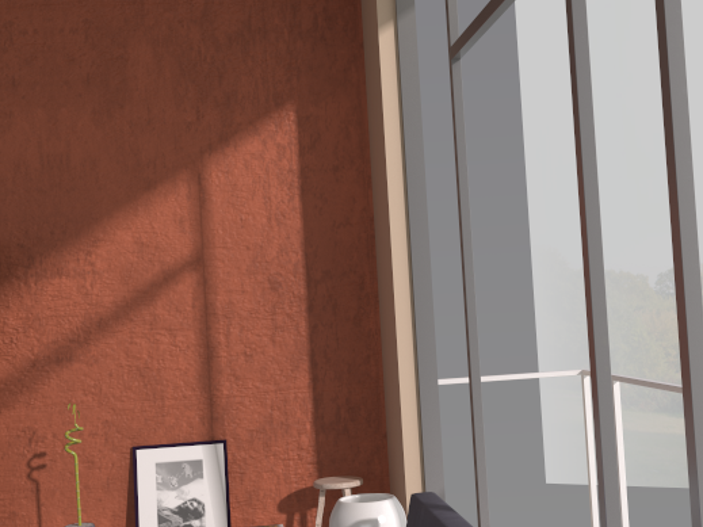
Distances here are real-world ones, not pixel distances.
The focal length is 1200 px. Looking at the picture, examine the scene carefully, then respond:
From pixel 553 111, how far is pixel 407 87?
1832cm

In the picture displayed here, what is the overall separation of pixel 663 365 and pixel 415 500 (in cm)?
1993

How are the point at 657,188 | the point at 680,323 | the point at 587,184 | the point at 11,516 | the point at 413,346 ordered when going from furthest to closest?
the point at 657,188
the point at 11,516
the point at 413,346
the point at 587,184
the point at 680,323

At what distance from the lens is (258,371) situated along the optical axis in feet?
19.8

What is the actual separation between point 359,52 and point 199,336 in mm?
1661

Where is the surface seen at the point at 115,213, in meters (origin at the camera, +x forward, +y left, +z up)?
(6.00, 1.17, 0.25)

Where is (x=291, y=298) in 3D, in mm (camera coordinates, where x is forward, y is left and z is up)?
(6076, 300, -177)

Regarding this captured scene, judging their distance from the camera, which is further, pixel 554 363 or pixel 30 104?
pixel 554 363

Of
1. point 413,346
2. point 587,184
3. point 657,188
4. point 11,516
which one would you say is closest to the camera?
point 587,184

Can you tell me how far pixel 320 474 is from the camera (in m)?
6.06

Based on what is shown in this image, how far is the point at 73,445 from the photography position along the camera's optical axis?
5.94 meters

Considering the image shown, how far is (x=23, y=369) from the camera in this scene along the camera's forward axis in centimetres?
593

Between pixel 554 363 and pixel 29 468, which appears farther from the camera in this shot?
pixel 554 363

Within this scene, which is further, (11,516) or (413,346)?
(11,516)

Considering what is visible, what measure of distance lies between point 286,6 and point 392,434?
223 centimetres

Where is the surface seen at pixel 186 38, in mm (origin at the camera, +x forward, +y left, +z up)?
(6069, 833, 1134)

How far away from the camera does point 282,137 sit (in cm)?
610

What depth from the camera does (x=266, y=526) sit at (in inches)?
227

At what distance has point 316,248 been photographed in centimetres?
610

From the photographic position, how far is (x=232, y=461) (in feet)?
19.7

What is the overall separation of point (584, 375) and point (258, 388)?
1621 millimetres

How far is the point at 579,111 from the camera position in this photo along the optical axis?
287 centimetres

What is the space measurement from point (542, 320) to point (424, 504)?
2086cm
